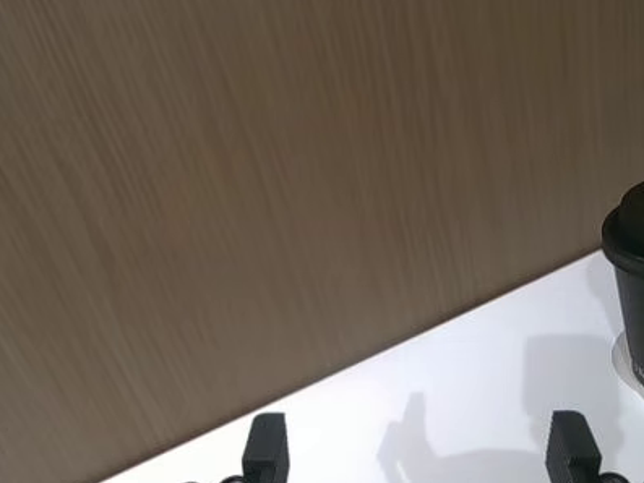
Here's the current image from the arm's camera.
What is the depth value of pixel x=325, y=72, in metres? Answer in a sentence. The depth of pixel x=325, y=72 is 0.357 metres.
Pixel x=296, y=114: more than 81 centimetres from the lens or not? nope
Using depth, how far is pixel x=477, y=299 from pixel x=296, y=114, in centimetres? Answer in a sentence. The real-world distance between pixel x=477, y=299 and pixel x=296, y=114 is approximately 18.5 centimetres.
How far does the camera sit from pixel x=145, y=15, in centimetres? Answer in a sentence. In camera coordinates, pixel x=145, y=15 has a depth of 31.8 centimetres.
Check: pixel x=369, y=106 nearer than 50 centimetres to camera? yep
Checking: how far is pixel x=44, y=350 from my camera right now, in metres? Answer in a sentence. Along the camera's viewing axis, pixel x=44, y=350 is 0.345 metres out.
